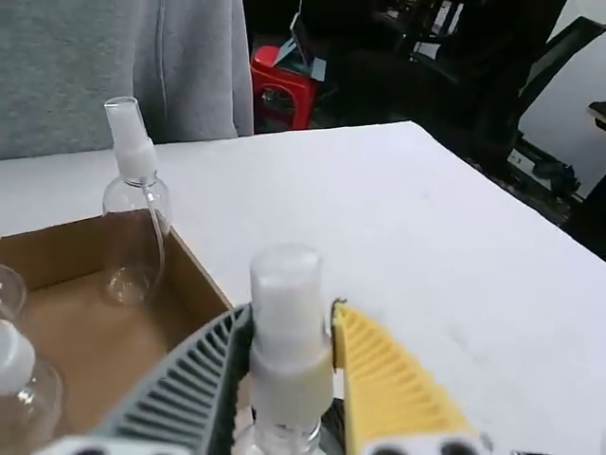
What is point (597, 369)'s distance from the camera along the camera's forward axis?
39.9 centimetres

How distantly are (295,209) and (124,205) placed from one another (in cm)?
23.8

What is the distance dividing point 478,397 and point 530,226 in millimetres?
329

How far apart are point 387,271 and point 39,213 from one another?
0.339m

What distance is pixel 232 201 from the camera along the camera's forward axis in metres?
0.478

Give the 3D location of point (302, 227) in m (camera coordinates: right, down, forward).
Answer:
(-0.002, -0.001, 0.469)

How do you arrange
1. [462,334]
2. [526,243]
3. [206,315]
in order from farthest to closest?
[526,243], [462,334], [206,315]

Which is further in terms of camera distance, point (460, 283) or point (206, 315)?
point (460, 283)

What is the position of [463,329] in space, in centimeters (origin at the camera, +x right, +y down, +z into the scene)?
(14.9, 9.4, 40.2)

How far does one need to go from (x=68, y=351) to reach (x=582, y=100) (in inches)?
86.90

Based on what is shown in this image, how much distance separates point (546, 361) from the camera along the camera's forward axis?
392mm

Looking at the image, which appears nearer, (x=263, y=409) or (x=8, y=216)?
(x=263, y=409)

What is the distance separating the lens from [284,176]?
547mm

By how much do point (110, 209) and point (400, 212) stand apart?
35.6cm

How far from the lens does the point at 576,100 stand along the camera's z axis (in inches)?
75.14

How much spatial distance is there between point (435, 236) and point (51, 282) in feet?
1.308

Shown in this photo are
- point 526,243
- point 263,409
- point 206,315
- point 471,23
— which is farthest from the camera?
point 471,23

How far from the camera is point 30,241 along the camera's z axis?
30.1 centimetres

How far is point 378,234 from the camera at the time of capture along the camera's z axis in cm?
49.2

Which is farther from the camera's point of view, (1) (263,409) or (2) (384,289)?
(2) (384,289)

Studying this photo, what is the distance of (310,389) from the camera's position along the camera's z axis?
4.74 inches

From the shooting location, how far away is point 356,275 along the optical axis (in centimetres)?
42.7

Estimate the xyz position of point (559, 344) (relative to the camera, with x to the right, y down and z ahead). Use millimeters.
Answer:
(246, 112, 414)
